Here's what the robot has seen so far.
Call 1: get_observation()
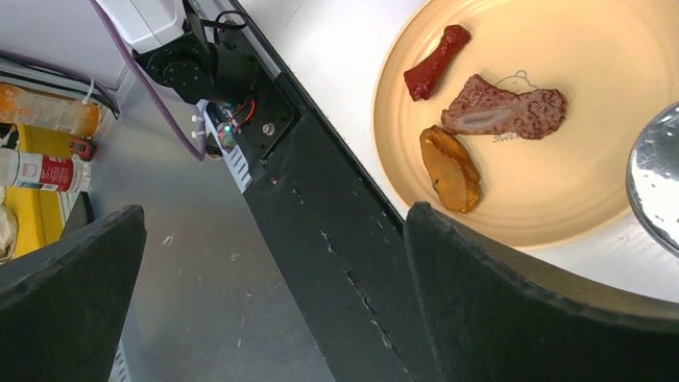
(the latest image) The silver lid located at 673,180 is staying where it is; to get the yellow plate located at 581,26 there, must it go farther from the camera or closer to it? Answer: closer
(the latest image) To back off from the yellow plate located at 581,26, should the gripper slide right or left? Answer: left
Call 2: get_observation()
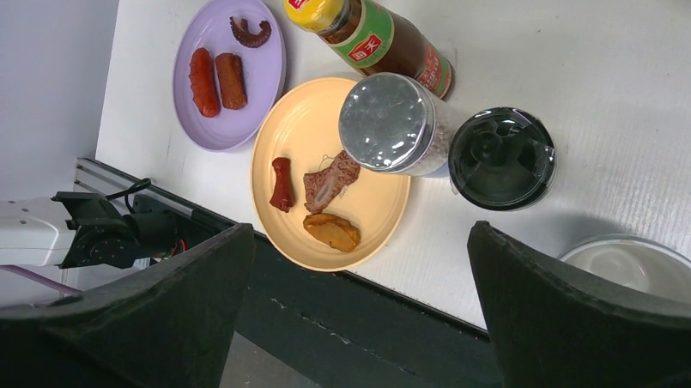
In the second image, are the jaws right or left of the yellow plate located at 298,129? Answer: right
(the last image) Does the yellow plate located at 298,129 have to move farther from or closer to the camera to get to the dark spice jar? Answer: closer
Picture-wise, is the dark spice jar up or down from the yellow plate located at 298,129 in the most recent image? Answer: up
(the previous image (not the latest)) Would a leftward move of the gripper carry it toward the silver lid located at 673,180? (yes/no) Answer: no
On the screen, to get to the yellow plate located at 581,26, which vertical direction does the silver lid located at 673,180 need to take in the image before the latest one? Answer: up
